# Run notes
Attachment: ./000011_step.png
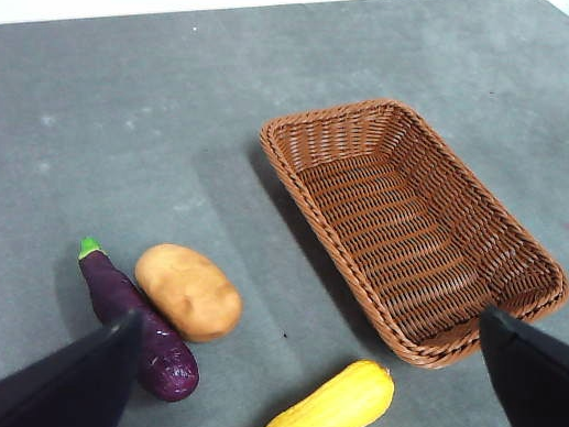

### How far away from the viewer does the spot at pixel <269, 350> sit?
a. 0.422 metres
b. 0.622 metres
a

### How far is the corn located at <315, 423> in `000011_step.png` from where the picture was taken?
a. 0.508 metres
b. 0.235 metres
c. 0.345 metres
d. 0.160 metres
c

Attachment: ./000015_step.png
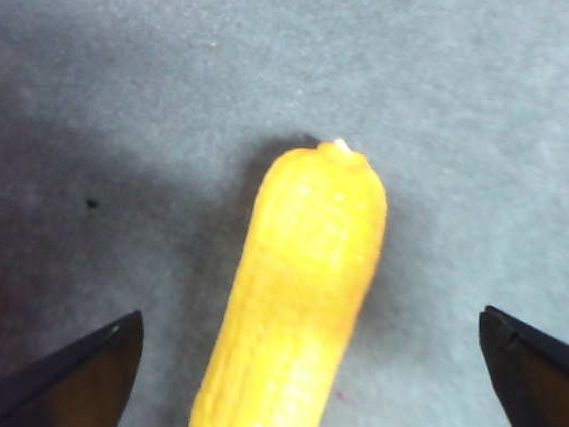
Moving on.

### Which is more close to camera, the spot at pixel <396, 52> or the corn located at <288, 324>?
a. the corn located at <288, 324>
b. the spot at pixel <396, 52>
a

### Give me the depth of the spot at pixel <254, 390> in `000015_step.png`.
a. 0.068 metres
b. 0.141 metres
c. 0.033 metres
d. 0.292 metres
b

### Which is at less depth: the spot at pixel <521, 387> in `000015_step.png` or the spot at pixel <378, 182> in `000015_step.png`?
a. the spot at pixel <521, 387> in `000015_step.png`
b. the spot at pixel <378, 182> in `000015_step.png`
a

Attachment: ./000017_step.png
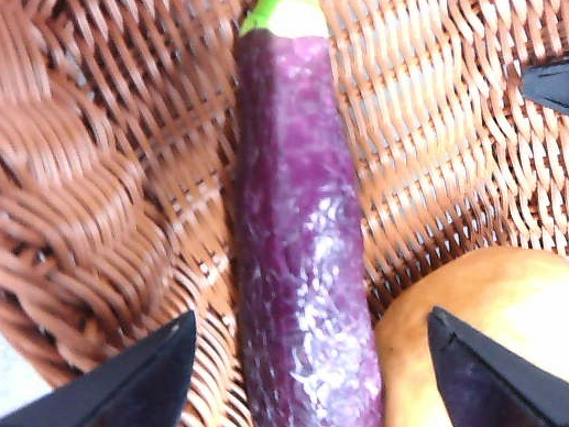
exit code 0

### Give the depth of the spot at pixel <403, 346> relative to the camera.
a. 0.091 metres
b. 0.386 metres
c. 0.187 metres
c

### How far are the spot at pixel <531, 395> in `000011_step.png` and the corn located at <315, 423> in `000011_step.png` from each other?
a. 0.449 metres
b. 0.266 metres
b

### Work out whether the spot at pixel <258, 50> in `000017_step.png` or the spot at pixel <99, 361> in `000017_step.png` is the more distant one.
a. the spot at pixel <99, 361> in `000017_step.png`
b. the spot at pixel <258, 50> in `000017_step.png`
b

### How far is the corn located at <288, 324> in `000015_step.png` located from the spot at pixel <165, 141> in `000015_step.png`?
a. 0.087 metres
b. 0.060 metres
a

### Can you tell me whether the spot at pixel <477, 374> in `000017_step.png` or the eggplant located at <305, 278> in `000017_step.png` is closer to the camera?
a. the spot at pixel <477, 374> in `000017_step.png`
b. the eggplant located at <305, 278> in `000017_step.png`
a

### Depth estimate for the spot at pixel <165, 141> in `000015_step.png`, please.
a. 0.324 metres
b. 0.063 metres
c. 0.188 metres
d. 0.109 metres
c

